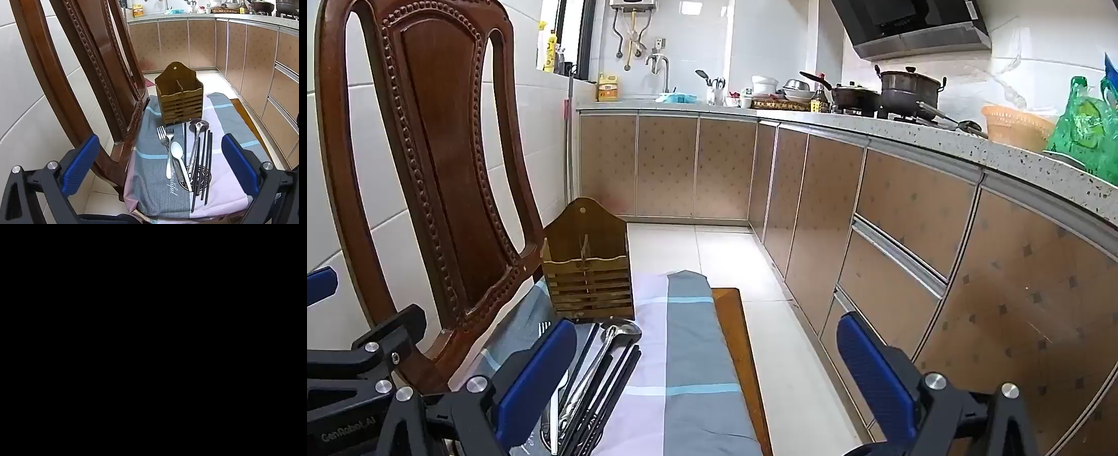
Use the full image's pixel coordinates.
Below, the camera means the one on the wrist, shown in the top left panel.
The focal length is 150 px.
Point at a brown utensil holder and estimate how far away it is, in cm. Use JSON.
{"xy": [179, 98], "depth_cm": 47.2}
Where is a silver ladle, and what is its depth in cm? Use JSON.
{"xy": [198, 129], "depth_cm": 46.3}
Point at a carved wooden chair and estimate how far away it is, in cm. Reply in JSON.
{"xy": [82, 39], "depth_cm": 25.4}
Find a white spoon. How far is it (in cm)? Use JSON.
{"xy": [177, 151], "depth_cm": 40.5}
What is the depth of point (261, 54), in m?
0.897
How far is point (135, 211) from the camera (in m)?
0.234
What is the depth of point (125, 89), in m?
0.423
